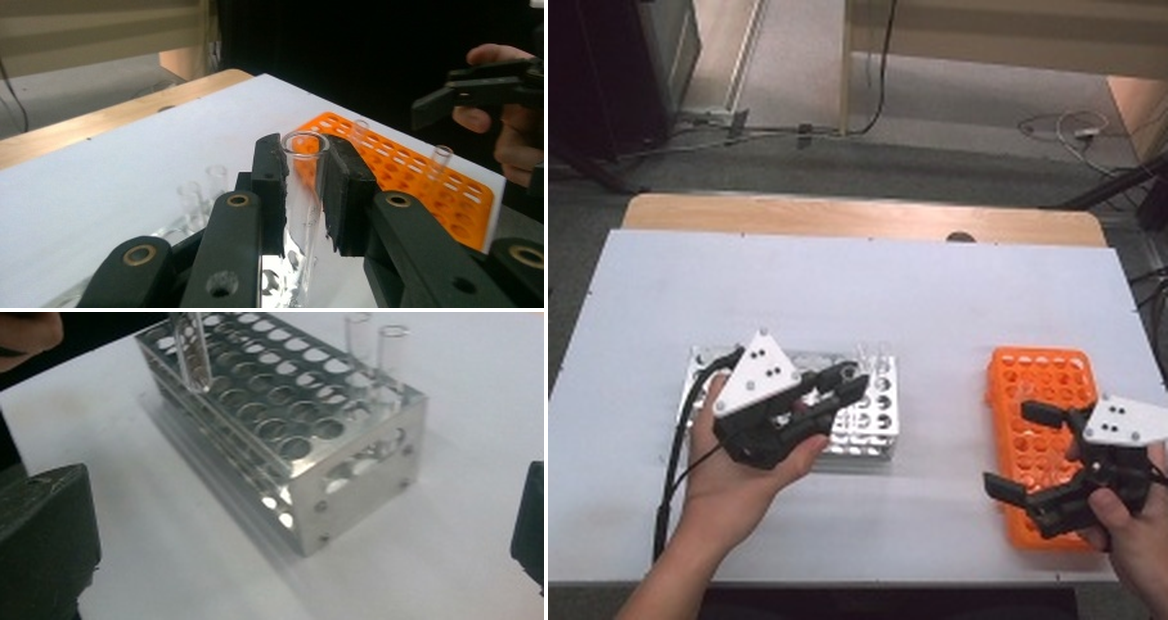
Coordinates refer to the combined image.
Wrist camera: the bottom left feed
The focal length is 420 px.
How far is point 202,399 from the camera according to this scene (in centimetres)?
29.3

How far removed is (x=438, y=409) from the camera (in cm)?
35.1

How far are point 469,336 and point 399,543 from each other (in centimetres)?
26.7

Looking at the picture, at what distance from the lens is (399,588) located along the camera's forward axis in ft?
0.798

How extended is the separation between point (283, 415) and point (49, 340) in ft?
0.459

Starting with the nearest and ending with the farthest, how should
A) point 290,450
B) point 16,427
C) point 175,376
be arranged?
point 290,450, point 175,376, point 16,427

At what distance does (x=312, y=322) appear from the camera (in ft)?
1.638

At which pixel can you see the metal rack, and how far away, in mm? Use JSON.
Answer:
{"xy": [289, 421], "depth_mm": 253}

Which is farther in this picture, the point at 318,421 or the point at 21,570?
the point at 318,421

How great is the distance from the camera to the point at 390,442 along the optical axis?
10.12 inches

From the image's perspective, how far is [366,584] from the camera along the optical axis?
0.816ft

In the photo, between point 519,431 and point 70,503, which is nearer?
point 70,503

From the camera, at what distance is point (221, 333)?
1.152ft

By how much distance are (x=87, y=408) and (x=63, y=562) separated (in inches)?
16.05

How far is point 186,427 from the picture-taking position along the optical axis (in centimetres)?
38.9

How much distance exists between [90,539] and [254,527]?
214 millimetres

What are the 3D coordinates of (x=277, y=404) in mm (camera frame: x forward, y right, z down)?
(268, 4, -39)

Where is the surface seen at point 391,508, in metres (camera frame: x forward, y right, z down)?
(0.286, 0.082, 0.029)
